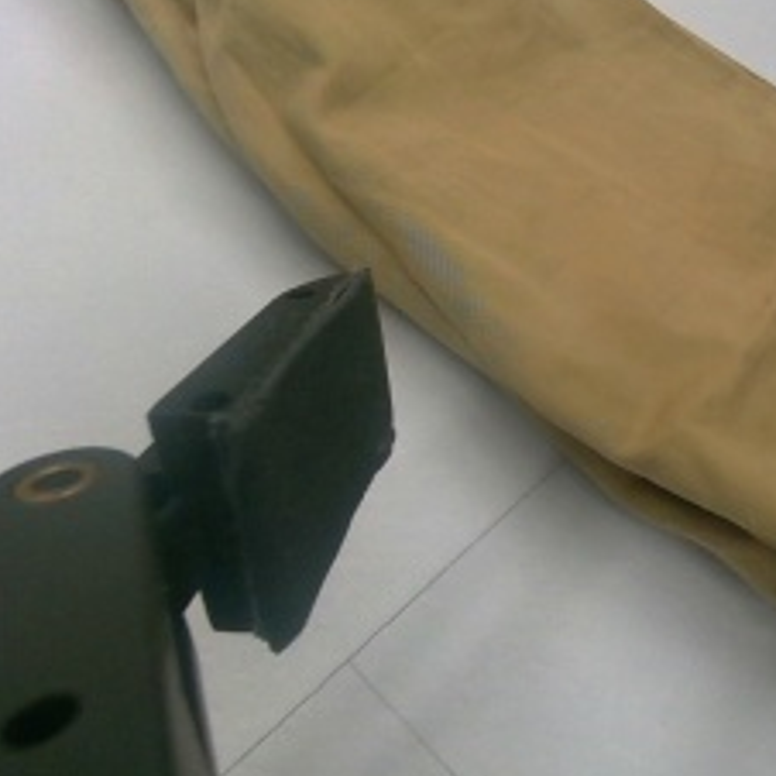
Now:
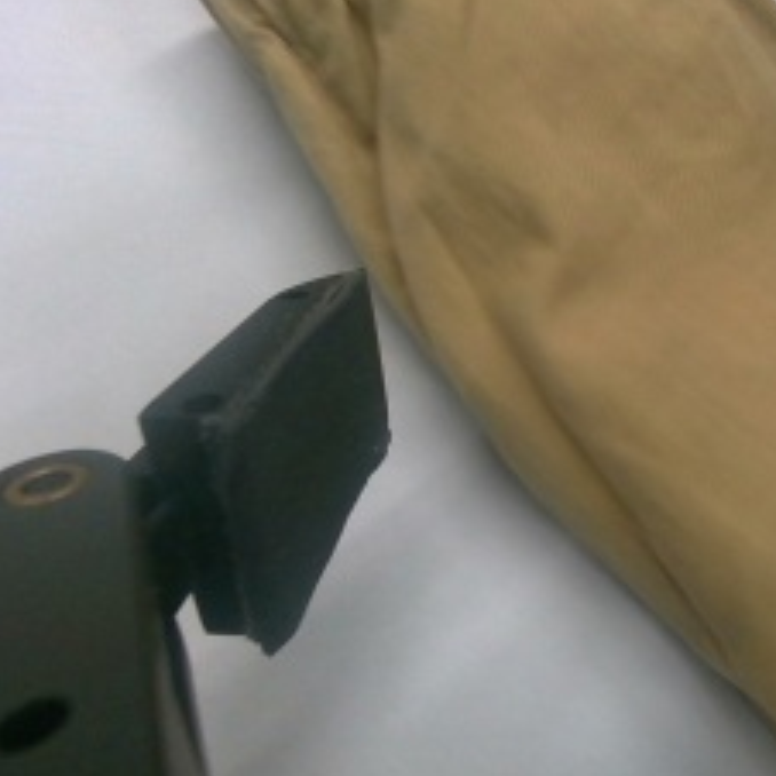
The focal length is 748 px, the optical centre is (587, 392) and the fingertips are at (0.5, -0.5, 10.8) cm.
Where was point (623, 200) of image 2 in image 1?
[391, 45]
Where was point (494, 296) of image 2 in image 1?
[285, 108]
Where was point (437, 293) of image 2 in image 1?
[244, 113]
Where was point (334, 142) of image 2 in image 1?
[167, 19]
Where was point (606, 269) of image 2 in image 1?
[376, 91]
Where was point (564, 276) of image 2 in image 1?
[336, 90]
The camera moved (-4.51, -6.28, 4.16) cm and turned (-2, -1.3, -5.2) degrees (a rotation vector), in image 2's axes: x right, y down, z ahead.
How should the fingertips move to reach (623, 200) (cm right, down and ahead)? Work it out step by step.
Match in image 1: (391, 45)
Lens distortion: small
Without the rotation = (391, 45) rotated by (2, 1.3, 5.2) degrees = (440, -1)
Parallax in y = -1 - 200 = -201 px
Pixels from centre = -1 - 392 = -393 px
Depth = (focal length · move down - pixels from centre · move ahead) / parallax = (748 · (-6.28) - (-393) · 4.16) / (-201) = (-4697.44 - (-1634.88)) / (-201) = -3062.56 / (-201) = 15.2 cm
Right of the camera = (x - centre x) · depth / focal length = (623 - 587) · 15.2 / 748 = 0.7 cm
Down from the camera = (y - centre y) · depth / focal length = (200 - 392) · 15.2 / 748 = -3.9 cm
Offset = (right, down, depth) - fingertips = (0.7, -3.9, 15.2) - (0.5, -0.5, 10.8) = (0.2, -3.4, 4.4) cm
Would the fingertips close on that exact spot? no
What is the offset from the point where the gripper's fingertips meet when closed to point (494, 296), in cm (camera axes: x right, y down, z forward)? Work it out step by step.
Match in image 1: (285, 108)
Lens distortion: small
Without the rotation = (285, 108) rotated by (2, 1.3, 5.2) degrees = (329, 55)
Parallax in y = 55 - 296 = -241 px
Pixels from centre = 55 - 392 = -337 px
Depth = (focal length · move down - pixels from centre · move ahead) / parallax = (748 · (-6.28) - (-337) · 4.16) / (-241) = (-4697.44 - (-1401.92)) / (-241) = -3295.52 / (-241) = 13.7 cm
Right of the camera = (x - centre x) · depth / focal length = (494 - 587) · 13.7 / 748 = -1.7 cm
Down from the camera = (y - centre y) · depth / focal length = (296 - 392) · 13.7 / 748 = -1.8 cm
Offset = (right, down, depth) - fingertips = (-1.7, -1.8, 13.7) - (0.5, -0.5, 10.8) = (-2.2, -1.3, 2.9) cm
Would the fingertips close on that exact spot? no
